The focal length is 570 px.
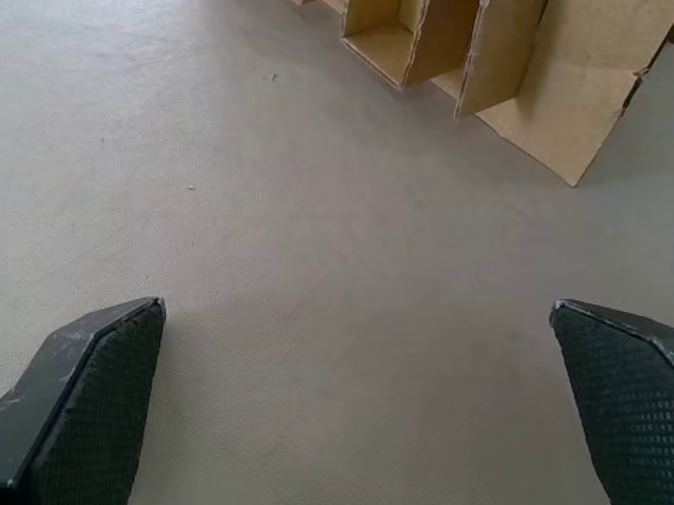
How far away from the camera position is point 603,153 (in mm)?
150

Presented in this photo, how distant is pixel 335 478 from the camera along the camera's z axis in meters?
0.089

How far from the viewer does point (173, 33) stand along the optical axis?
0.539 ft

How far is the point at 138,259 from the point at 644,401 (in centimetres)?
8.9

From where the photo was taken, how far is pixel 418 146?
146 mm

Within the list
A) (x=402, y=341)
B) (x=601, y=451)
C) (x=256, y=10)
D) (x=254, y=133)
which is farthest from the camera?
(x=256, y=10)

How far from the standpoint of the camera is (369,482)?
0.292ft

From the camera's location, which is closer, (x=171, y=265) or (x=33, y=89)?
(x=171, y=265)

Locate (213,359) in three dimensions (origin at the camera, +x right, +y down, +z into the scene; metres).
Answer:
(-0.022, 0.019, 0.099)

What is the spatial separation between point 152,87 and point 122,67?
0.044 ft

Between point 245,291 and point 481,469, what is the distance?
0.053m

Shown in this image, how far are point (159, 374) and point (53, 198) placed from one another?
4.8cm

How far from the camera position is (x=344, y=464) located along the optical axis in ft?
0.298

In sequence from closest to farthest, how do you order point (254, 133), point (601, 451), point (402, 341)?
point (601, 451) < point (402, 341) < point (254, 133)

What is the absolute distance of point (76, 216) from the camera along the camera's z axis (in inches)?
4.53

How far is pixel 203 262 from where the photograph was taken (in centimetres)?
11.1

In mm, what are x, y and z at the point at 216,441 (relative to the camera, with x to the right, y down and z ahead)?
(-20, 31, 90)

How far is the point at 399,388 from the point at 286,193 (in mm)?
51

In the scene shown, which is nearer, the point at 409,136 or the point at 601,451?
the point at 601,451

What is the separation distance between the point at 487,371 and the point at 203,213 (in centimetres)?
6.5

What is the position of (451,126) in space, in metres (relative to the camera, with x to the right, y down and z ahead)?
(0.030, -0.033, 0.153)

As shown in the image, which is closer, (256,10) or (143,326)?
(143,326)

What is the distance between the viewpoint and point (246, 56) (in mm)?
158
